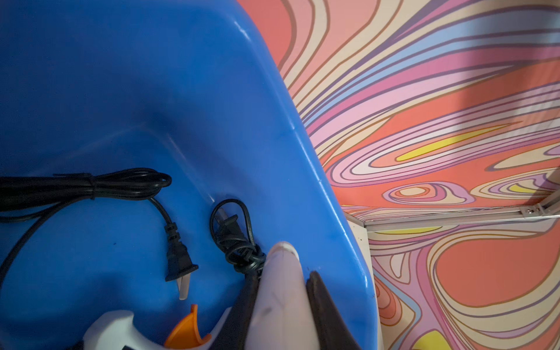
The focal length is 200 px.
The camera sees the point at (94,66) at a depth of 9.2 cm.
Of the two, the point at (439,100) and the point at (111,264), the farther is the point at (439,100).
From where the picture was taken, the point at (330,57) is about 17.6 cm away.
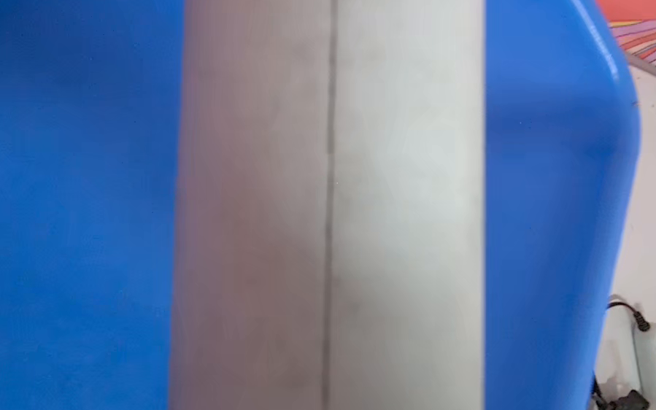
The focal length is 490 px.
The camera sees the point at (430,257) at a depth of 6.6 cm.
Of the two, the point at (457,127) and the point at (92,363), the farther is the point at (92,363).
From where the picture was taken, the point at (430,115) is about 6.5 cm away.
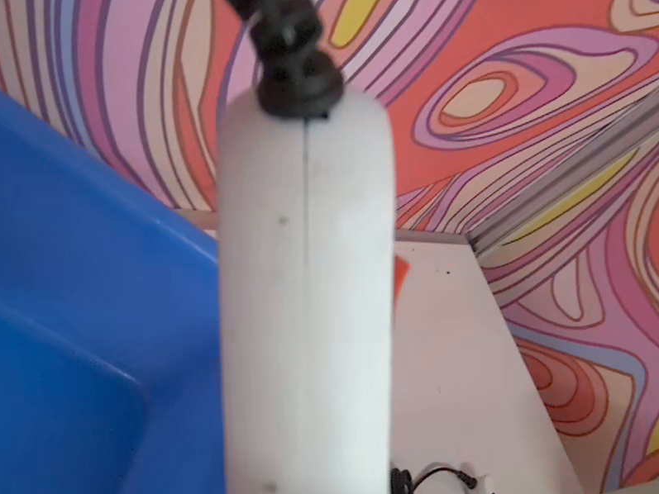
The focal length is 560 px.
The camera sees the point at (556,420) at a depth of 77.7 cm.
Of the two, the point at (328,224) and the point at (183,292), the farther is the point at (183,292).
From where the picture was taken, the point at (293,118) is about 6.7 cm away.
